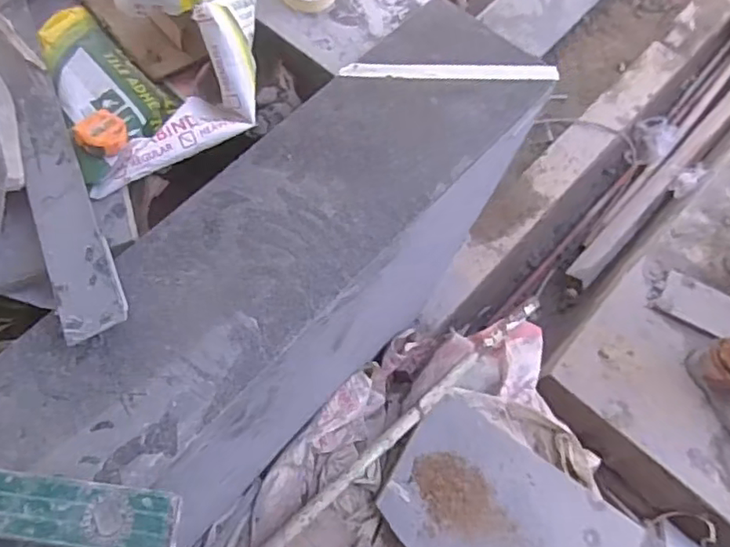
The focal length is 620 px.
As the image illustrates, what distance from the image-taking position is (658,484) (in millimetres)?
1788

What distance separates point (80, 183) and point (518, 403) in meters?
1.183

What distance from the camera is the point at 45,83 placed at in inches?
30.03

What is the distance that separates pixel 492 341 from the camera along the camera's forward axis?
153.8 cm

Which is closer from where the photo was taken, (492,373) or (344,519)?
(344,519)

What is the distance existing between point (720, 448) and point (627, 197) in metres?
0.828

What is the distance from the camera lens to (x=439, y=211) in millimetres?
1663

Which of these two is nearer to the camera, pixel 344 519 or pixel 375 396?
pixel 344 519

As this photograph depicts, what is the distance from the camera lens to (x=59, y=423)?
606 millimetres

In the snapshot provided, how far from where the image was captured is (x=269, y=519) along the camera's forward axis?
1316mm

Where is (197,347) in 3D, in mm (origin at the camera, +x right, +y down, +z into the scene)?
(-191, 83, 671)

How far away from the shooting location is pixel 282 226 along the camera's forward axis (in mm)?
741

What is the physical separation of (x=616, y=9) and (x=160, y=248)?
2072 millimetres

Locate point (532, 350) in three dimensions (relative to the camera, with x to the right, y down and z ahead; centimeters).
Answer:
(39.5, 18.9, 161.9)

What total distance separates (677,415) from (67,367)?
1640 millimetres

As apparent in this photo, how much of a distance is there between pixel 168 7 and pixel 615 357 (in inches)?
60.07

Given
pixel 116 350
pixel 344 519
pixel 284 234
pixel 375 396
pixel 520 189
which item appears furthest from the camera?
pixel 520 189

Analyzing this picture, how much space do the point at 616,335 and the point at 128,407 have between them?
60.61 inches

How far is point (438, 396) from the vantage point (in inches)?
57.49

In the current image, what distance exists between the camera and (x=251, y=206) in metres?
0.746

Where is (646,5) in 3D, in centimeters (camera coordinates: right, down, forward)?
(93.0, -91.5, 224.9)

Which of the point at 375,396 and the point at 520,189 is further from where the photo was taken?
the point at 520,189

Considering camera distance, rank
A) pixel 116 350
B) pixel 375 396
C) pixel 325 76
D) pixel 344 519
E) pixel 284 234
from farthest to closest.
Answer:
1. pixel 375 396
2. pixel 344 519
3. pixel 325 76
4. pixel 284 234
5. pixel 116 350
